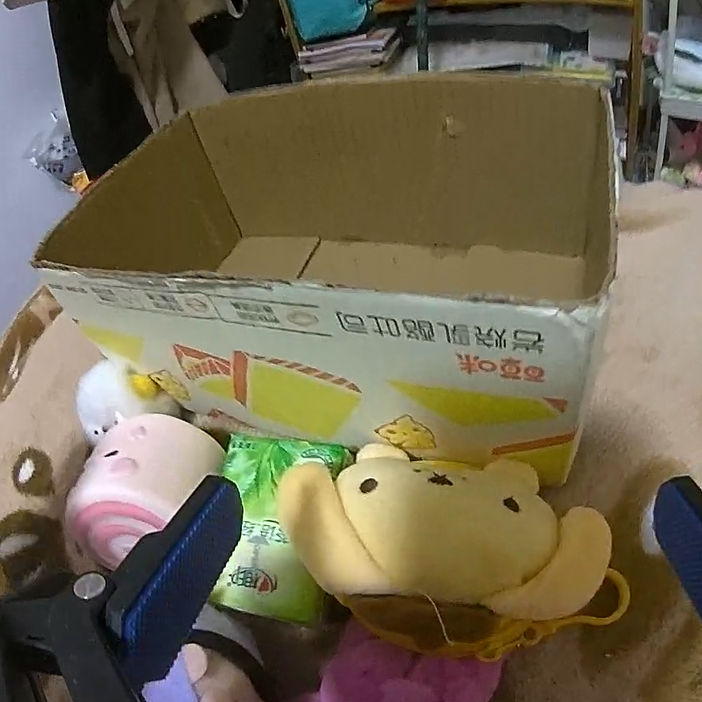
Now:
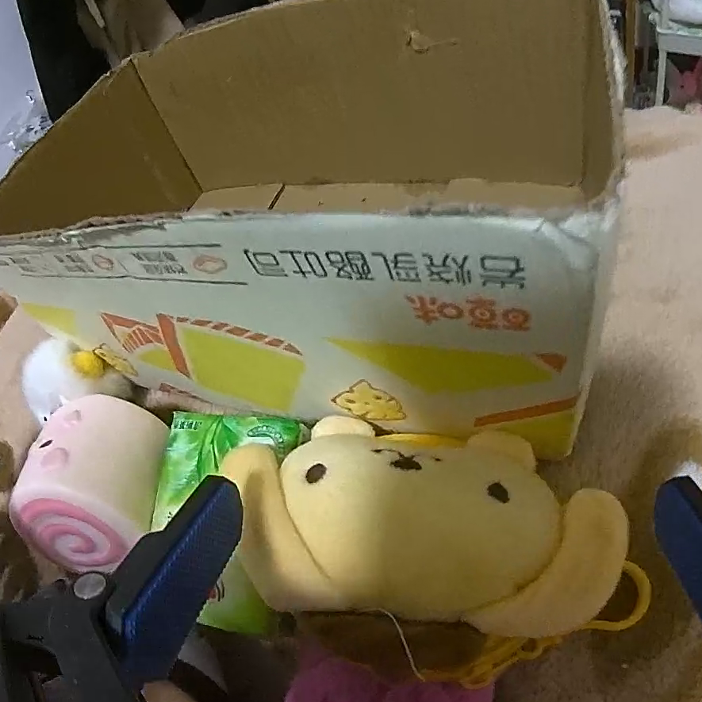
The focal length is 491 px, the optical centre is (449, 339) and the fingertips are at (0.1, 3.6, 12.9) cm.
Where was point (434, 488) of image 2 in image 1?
[462, 500]
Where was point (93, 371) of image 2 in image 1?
[148, 393]
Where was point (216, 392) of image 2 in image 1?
[266, 419]
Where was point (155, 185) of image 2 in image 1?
[202, 227]
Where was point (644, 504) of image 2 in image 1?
[625, 522]
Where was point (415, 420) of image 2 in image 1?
[443, 448]
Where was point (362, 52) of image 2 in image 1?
[402, 132]
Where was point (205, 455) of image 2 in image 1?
[262, 471]
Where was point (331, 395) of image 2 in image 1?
[376, 426]
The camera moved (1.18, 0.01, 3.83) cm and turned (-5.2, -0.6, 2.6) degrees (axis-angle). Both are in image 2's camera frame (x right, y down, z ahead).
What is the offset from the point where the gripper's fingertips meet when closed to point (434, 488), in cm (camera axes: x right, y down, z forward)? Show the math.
Same point in image 1: (462, 500)
Lens distortion: small
With the camera's turn undone = (462, 500) rotated by (5.2, 0.6, -2.6) degrees = (473, 451)
Parallax in x = 473 - 434 = 39 px
Pixels from centre = 473 - 449 = 24 px
Depth = (focal length * move right - pixels from centre * move ahead) / parallax = (491 * 1.18 - 24 * 3.83) / 39 = (579.38 - 91.92) / 39 = 487.46 / 39 = 12.5 cm
Right of the camera = (x - centre x) * depth / focal length = (434 - 449) * 12.5 / 491 = -0.4 cm
Down from the camera = (y - centre y) * depth / focal length = (488 - 339) * 12.5 / 491 = 3.8 cm
From the fingertips = (right, down, depth) - fingertips = (-0.4, 3.8, 12.5) - (0.1, 3.6, 12.9) = (-0.5, 0.2, -0.4) cm
Would closing now pinch that exact spot? yes
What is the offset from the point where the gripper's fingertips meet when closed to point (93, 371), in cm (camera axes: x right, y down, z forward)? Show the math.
Same point in image 1: (148, 393)
Lens distortion: too large to triangulate
Depth by eye ~ 17.6 cm
Right of the camera ~ -15.9 cm
Down from the camera ~ 1.4 cm
From the fingertips = (right, down, depth) - fingertips = (-15.9, 1.4, 17.6) - (0.1, 3.6, 12.9) = (-16.0, -2.2, 4.7) cm
Would closing now pinch that exact spot? no
